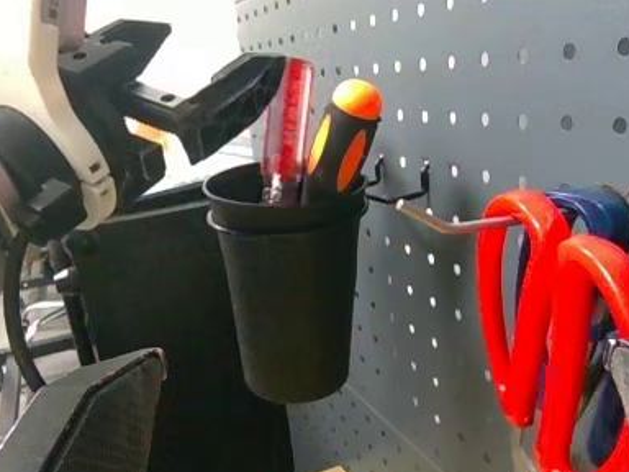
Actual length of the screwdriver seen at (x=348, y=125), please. 2 inches
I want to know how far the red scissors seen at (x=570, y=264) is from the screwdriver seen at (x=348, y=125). 5 inches
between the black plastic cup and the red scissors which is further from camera the black plastic cup
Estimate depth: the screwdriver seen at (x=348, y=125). 10 inches
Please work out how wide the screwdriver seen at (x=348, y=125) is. 1 inch
